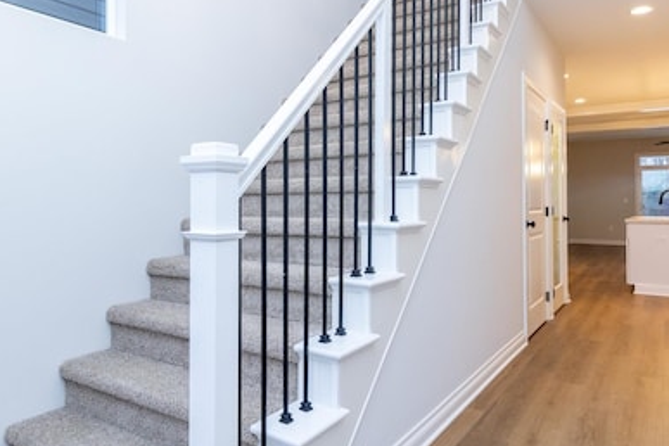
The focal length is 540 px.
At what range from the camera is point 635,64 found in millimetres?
5796

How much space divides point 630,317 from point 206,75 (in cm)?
431

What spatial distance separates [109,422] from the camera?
6.54 ft

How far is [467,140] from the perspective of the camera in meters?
2.82

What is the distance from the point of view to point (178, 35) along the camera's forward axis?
105 inches

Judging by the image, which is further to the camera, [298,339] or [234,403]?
[298,339]

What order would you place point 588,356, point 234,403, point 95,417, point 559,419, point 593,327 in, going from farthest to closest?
point 593,327, point 588,356, point 559,419, point 95,417, point 234,403

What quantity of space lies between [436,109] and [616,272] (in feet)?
22.5

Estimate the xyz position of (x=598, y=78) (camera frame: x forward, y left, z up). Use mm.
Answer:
(6396, -2994, 1662)

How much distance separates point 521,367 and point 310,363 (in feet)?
7.31

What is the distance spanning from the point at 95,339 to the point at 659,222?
20.6 feet

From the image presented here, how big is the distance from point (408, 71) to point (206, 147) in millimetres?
1956

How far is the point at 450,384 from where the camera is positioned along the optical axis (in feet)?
8.78

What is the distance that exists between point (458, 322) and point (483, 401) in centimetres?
49

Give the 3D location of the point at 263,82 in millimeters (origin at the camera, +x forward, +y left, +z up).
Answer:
(3269, 447, 876)

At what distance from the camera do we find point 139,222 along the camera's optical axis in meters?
2.47

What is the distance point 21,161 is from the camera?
197 centimetres

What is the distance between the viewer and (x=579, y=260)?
987 cm

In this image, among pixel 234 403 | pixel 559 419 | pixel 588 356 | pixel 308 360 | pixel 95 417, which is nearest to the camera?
pixel 234 403

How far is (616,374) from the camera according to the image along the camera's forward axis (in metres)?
3.41

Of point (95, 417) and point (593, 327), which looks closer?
point (95, 417)

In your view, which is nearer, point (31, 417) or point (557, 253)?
point (31, 417)

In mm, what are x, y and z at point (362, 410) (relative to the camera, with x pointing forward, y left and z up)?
(1853, -86, -633)
